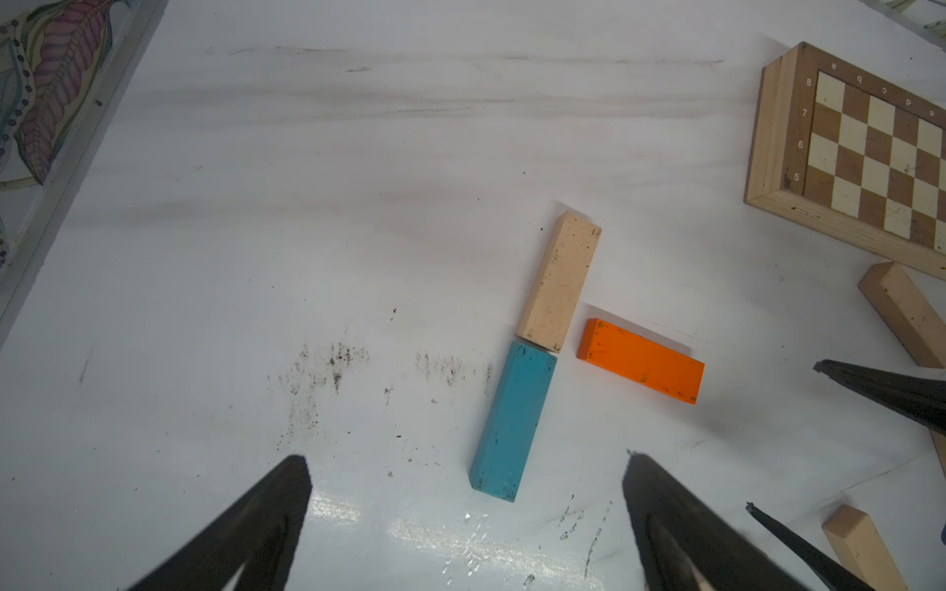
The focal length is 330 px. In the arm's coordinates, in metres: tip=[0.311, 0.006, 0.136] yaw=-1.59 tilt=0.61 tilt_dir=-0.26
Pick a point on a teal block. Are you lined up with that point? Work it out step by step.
Teal block: pixel (511, 419)
Going straight down, the gripper lands at: (437, 393)
Offset right in the image ≈ 0.046 m
Offset up in the image ≈ -0.014 m
Image right, in the arm's axes = (cos(yaw), sin(yaw)) = (cos(-1.59), sin(-1.59)) = (-0.019, -1.000)
Image up, in the arm's axes = (-sin(yaw), cos(yaw)) = (1.000, -0.019)
Move = offset right * image right + offset up * image up = 0.046 * (-0.019, -1.000) + (-0.014) * (1.000, -0.019) = (-0.015, -0.046) m
Goal = tip + move = (0.311, 0.006) + (-0.015, -0.046) = (0.296, -0.040) m
Length of the move = sqrt((-0.015)^2 + (-0.046)^2) = 0.048 m
Lined up (within 0.02 m)? 0.048 >= 0.02, so no
